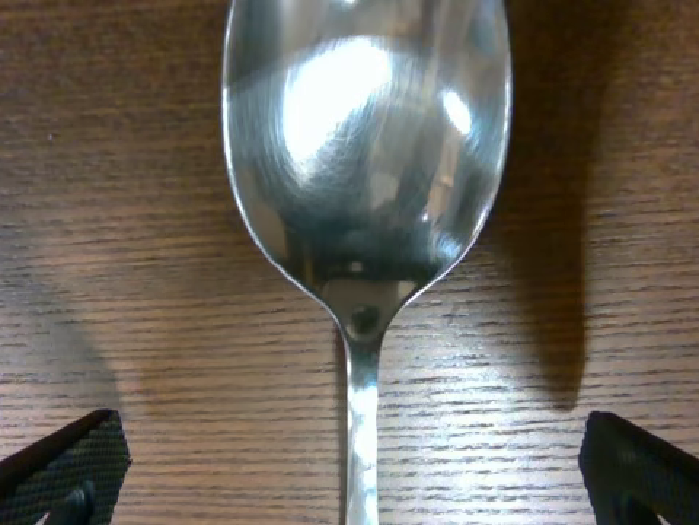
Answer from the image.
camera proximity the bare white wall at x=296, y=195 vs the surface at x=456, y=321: bare white wall not visible
depth to the large metal spoon at x=360, y=162: 2.8 inches
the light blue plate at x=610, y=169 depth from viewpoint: not in the image
